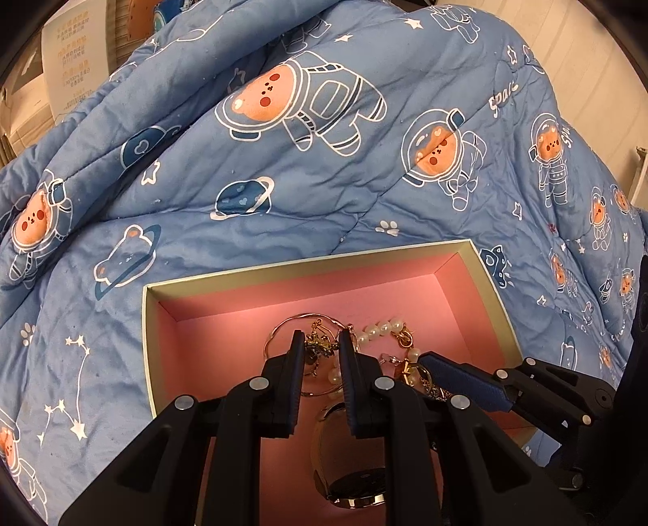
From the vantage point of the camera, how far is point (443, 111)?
154 mm

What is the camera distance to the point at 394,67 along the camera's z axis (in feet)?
0.399

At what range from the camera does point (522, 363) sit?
0.334 feet

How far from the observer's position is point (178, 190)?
0.503ft

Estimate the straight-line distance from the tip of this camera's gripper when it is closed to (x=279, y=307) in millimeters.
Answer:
34

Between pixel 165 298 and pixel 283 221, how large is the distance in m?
0.105

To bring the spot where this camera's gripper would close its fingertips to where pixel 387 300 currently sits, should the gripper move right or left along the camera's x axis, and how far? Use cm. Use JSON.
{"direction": "right", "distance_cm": 4.5}

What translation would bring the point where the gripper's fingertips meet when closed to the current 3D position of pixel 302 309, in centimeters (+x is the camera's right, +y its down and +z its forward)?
(-1.2, -1.2, 2.0)

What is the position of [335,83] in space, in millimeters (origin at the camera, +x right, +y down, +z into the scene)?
(7, -120, 123)

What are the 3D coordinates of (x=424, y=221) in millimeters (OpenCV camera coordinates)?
(90, -46, 206)

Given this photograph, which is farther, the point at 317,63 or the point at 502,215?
the point at 502,215

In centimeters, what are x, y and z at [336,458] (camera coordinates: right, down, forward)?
(0.7, 10.1, 10.8)

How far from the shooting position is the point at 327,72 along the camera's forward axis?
120mm

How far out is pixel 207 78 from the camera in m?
0.127

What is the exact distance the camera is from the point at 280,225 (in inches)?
7.00

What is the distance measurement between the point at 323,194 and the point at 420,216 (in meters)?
0.089

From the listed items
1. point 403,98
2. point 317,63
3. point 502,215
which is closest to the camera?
point 317,63

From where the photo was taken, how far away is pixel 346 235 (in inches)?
7.53

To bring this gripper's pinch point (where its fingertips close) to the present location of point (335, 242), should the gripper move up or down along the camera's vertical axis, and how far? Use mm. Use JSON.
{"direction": "up", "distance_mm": 57}

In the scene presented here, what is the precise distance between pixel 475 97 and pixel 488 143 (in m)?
0.052

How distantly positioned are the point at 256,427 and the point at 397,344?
11.5 centimetres

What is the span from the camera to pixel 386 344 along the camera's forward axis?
0.498ft

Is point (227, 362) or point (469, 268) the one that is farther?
point (469, 268)

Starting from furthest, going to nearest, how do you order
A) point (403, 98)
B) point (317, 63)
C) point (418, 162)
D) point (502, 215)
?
point (502, 215) > point (418, 162) > point (403, 98) > point (317, 63)

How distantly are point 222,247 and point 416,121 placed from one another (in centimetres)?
17.3

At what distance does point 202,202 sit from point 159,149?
58mm

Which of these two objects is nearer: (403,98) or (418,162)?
(403,98)
